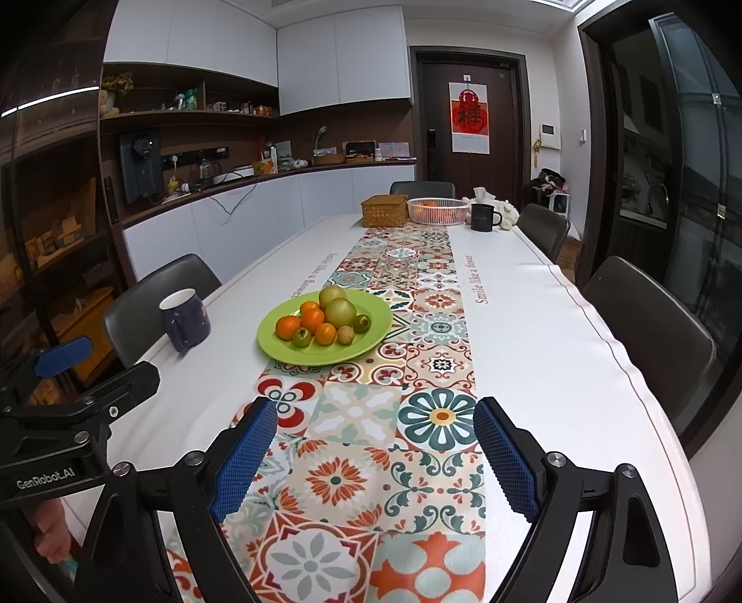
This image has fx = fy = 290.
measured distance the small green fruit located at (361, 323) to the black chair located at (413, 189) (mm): 1265
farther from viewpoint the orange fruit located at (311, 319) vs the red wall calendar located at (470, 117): red wall calendar
